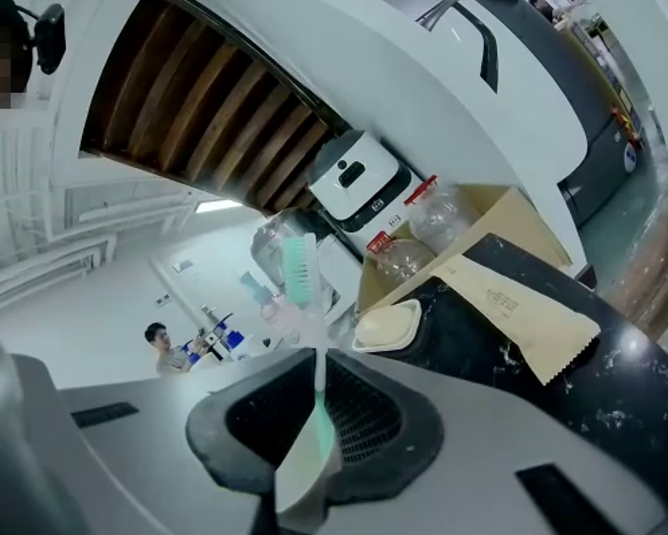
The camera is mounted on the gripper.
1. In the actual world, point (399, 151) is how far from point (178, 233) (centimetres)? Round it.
315
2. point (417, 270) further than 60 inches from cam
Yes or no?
No.
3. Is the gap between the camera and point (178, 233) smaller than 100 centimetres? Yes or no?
No.
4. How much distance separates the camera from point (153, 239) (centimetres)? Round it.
221
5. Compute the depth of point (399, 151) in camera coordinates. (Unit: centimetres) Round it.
115
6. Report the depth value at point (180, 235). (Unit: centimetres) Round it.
261
